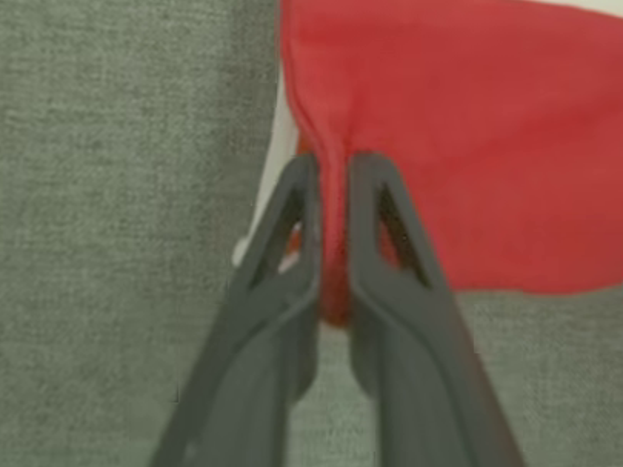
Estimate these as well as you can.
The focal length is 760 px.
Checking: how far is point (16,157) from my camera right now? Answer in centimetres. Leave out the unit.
12.5
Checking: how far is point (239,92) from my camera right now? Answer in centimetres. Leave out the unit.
13.4
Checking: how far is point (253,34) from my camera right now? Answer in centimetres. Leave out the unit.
13.3
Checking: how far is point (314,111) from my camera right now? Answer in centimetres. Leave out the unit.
11.9
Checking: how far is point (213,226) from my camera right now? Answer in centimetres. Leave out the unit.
13.7
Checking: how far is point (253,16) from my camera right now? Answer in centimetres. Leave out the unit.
13.3
